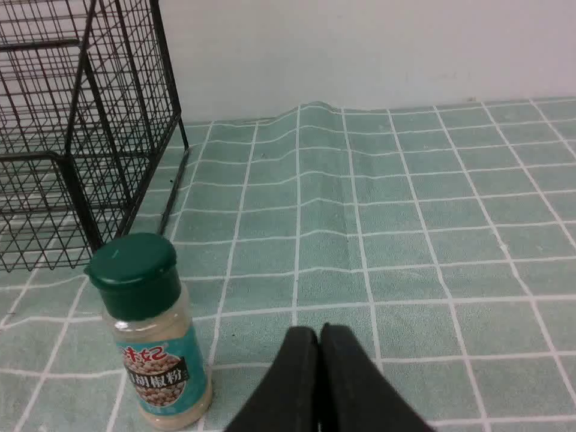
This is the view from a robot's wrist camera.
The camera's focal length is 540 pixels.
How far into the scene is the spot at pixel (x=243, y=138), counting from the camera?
0.530 m from the camera.
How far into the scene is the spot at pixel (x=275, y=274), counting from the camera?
0.373 m from the camera.
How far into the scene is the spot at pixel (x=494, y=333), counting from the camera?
0.321 m from the camera.
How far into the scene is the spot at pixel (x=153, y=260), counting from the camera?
0.239 m from the camera.
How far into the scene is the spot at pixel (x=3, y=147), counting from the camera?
0.534 m from the camera.
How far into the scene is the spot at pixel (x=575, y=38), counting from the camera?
0.531 m from the camera.
